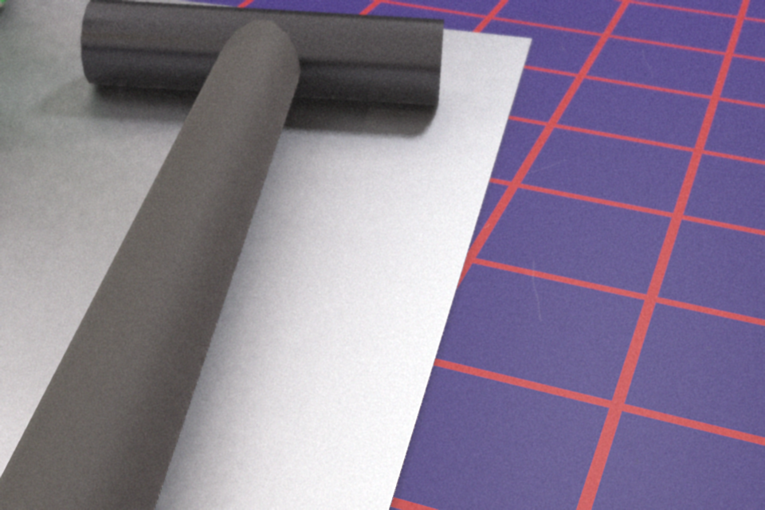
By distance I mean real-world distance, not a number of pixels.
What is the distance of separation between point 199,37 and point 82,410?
190 mm

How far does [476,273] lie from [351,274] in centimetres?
3.0

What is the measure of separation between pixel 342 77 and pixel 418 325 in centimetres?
12.0

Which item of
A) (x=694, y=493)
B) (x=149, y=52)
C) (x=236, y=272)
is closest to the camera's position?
(x=694, y=493)

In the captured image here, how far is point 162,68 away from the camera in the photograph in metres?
0.361

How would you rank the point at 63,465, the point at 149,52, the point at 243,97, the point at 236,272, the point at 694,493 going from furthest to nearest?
1. the point at 149,52
2. the point at 243,97
3. the point at 236,272
4. the point at 694,493
5. the point at 63,465

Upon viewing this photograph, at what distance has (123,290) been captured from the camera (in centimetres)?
22.4

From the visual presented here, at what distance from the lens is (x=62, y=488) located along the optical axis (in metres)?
0.176

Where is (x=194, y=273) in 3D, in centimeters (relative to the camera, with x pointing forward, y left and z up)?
(23.6, 3.8, -0.4)

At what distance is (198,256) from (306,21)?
0.458 ft

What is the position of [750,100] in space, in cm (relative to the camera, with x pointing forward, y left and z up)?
(39.0, -12.2, 5.1)

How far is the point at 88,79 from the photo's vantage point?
36.8 cm

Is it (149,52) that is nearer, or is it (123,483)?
(123,483)

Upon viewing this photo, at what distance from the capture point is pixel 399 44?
0.356 metres

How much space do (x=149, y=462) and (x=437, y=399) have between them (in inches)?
2.77

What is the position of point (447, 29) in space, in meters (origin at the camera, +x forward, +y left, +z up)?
(0.435, -0.024, 0.083)

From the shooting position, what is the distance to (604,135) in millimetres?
360

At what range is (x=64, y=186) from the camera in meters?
0.315

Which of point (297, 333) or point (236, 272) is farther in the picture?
point (236, 272)

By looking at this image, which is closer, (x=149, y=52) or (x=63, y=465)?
(x=63, y=465)

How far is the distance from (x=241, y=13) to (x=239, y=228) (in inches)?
4.68

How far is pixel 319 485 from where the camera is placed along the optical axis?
21.7cm

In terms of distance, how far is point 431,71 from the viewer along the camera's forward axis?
35.6cm
